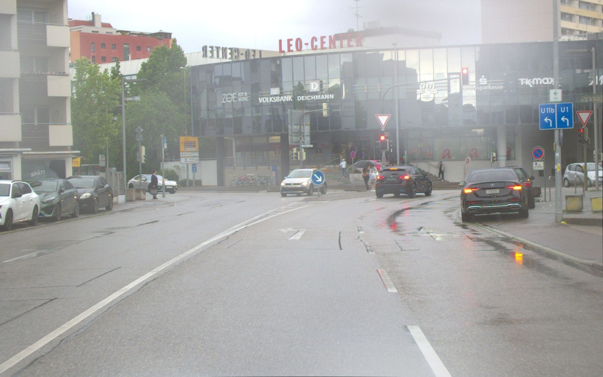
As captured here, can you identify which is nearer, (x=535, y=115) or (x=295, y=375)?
(x=295, y=375)

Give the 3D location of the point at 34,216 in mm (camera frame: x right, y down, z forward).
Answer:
(-8079, 973, 32739)

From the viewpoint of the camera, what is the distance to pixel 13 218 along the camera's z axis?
3083 centimetres

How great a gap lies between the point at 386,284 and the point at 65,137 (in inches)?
1895

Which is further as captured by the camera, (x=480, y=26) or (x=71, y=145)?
(x=71, y=145)

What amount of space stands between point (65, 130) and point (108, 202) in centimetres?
1878

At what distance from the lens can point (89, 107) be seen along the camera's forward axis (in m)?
70.5

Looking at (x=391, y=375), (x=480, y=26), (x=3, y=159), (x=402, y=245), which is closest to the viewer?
(x=391, y=375)

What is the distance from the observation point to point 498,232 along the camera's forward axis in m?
25.4

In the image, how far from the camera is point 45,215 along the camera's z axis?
3419 cm

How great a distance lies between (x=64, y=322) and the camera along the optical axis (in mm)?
10600

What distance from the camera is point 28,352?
8737 millimetres

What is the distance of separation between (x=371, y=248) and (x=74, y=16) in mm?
44318

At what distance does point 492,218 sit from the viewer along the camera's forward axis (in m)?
26.9

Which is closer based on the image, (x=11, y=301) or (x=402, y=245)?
(x=11, y=301)

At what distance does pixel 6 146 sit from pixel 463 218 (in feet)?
85.4

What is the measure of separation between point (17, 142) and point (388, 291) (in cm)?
3692

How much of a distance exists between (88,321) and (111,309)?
0.97 metres

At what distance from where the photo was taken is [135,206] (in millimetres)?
46018

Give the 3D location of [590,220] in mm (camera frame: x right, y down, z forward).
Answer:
(7100, 856, 26254)

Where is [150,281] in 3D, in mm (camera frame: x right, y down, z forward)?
(-1968, 1273, 14182)

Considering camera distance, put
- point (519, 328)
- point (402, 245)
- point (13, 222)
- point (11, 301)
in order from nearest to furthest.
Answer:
point (519, 328), point (11, 301), point (402, 245), point (13, 222)

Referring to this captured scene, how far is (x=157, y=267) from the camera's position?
16591 millimetres
